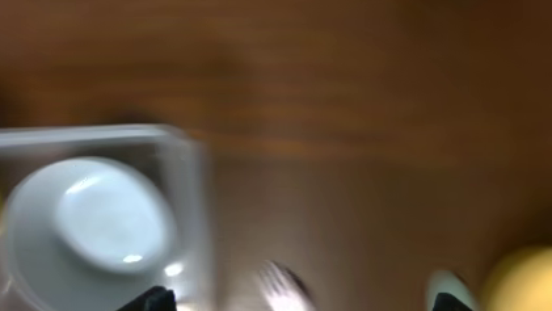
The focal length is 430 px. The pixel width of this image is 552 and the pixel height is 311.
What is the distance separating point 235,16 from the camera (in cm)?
34.1

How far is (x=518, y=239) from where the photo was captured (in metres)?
0.333

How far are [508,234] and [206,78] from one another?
27.5 cm

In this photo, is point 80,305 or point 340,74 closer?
point 340,74

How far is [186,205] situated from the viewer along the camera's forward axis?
13.82 inches

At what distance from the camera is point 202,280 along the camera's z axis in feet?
1.162

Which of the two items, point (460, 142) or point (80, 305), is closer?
point (460, 142)

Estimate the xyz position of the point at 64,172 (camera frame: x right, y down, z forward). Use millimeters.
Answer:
(-161, 13, 333)

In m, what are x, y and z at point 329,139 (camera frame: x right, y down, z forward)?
(0.044, -0.012, 0.341)

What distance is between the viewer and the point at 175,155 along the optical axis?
13.77 inches

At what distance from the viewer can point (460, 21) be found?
32.9 cm

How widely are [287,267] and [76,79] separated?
0.229m

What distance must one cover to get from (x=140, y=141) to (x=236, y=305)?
0.156 metres

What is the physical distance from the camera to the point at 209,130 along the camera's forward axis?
348mm

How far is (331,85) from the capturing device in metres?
0.339

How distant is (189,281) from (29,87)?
205 mm

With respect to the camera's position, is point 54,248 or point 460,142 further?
point 54,248

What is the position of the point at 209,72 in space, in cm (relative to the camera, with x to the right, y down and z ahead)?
(-5.3, -6.6, 34.5)

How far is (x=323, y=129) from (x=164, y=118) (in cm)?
12.8

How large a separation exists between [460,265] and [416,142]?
0.354 feet

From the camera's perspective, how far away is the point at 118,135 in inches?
13.84
